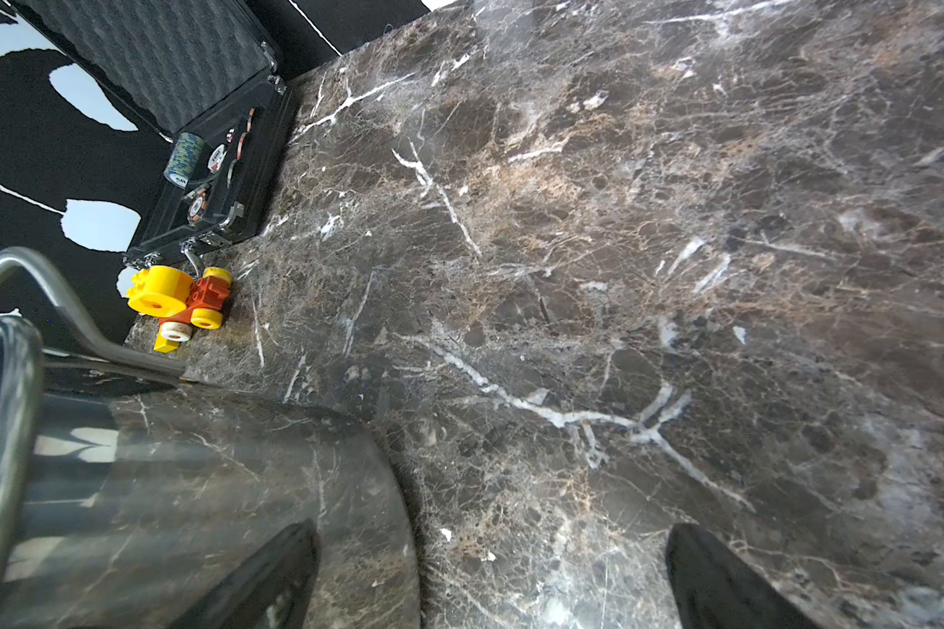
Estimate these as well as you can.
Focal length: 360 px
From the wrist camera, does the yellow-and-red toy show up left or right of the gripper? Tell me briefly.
Left, judging by the image.

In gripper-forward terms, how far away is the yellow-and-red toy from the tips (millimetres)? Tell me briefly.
Around 284 mm forward.

